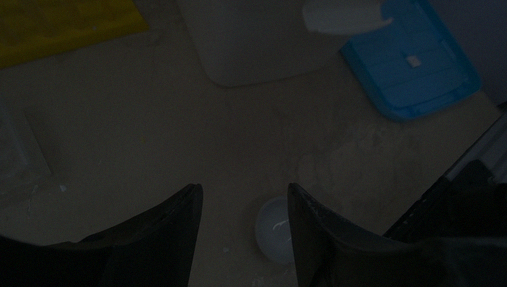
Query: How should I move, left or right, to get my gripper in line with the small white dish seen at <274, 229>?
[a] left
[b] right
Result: [b] right
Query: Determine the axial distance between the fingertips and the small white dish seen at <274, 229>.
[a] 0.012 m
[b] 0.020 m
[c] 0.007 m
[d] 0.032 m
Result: [d] 0.032 m
